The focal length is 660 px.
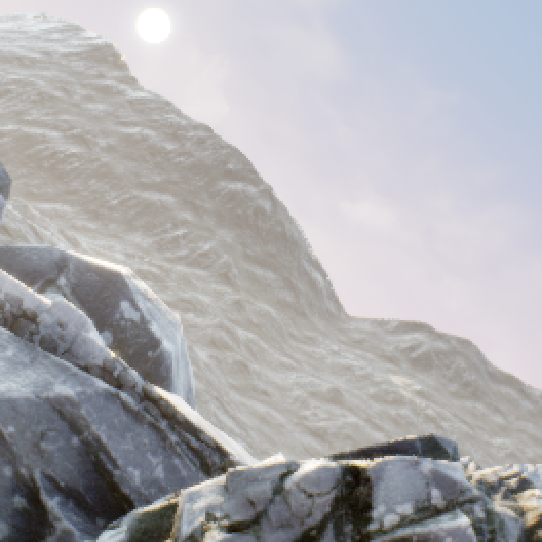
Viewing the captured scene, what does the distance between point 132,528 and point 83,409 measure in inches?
91.7

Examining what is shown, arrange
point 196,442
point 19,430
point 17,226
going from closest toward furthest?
point 19,430
point 196,442
point 17,226

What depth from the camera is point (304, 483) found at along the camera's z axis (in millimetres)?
7133

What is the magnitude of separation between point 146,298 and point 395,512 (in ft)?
53.6

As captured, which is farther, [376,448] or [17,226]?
[17,226]

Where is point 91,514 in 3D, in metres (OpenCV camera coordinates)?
(-2.54, 3.28, 9.54)

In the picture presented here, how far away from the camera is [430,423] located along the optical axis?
80747 mm

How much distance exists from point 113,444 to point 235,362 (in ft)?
163

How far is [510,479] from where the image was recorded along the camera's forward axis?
27.0ft

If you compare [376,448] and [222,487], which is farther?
[376,448]

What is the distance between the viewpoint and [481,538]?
22.8 feet

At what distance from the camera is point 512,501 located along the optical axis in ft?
25.8

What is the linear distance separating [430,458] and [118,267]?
16.7 meters

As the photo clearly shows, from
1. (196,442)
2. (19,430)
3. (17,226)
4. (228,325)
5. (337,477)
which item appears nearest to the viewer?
(337,477)

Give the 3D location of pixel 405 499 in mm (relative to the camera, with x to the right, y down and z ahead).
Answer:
(1307, 2222, 7148)

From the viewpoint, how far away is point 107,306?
21274mm

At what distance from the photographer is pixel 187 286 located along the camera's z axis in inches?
2918

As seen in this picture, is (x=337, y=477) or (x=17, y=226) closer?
(x=337, y=477)

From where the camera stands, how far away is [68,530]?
29.5 ft

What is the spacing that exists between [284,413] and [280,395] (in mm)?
4160

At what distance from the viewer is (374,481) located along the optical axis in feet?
23.8

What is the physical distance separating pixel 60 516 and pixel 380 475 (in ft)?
14.6

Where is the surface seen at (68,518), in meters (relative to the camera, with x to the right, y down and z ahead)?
(-2.74, 3.20, 9.15)
